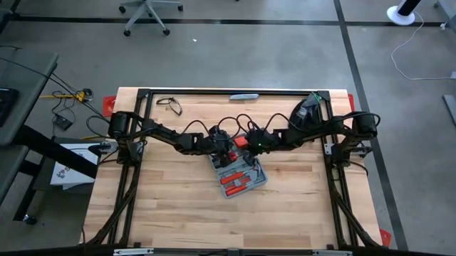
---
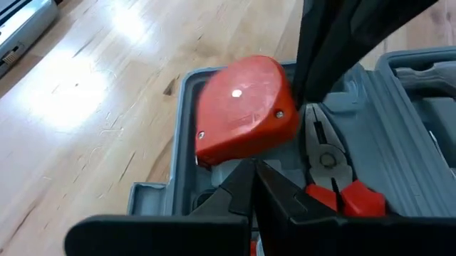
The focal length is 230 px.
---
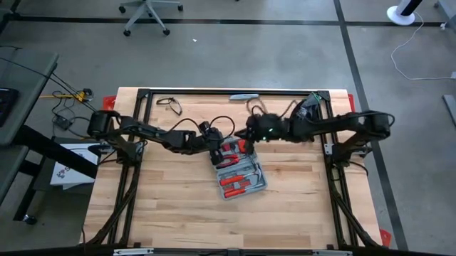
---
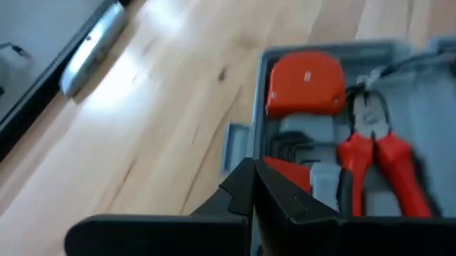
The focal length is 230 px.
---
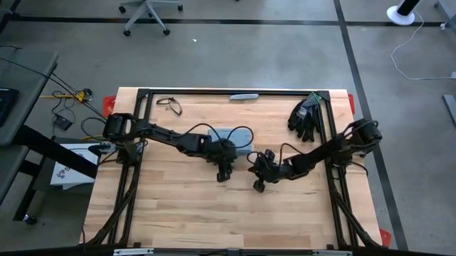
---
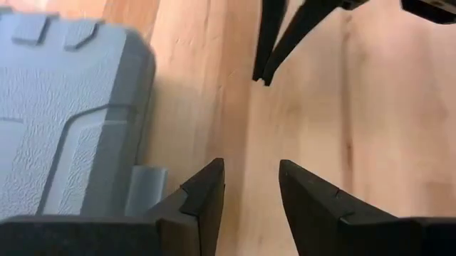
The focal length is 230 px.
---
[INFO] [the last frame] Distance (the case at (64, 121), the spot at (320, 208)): 11.9 cm.
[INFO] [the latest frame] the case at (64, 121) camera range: 11.2 cm.
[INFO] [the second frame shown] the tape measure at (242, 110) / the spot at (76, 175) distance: 12.6 cm.
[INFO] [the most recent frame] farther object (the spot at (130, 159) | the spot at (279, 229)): The spot at (279, 229).
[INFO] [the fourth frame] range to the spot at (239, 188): 7.5 cm.
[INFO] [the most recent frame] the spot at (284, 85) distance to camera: 19.6 cm.
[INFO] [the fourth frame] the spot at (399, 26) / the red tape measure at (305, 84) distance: 13.0 cm.
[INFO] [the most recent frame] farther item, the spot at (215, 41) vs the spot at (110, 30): The spot at (215, 41).
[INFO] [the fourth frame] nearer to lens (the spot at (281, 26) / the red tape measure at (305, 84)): The red tape measure at (305, 84).
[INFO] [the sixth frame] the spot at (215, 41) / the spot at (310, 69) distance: 8.7 cm.
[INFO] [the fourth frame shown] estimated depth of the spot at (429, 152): 15.9 cm.
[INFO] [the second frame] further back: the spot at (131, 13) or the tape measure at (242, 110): The spot at (131, 13).
